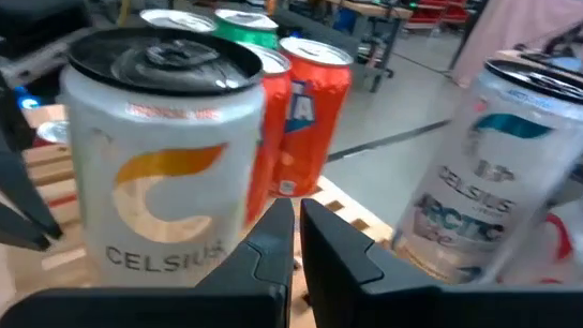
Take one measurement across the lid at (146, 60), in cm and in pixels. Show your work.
True span ≈ 5.3 cm
Endpoints: (69, 57), (261, 66)
Apparent span = √((261 − 69)² + (66 − 57)²) = 192 px
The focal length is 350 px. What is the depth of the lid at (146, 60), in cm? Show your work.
Distance = focal length × true span ÷ apparent span = 350 × 5.3 ÷ 192 = 9.7 cm
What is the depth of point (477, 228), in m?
0.175
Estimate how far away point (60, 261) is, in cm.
21.2
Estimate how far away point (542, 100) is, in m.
0.143
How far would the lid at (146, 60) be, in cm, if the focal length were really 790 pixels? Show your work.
Distance = focal length × true span ÷ apparent span = 790 × 5.3 ÷ 192 = 21.8 cm
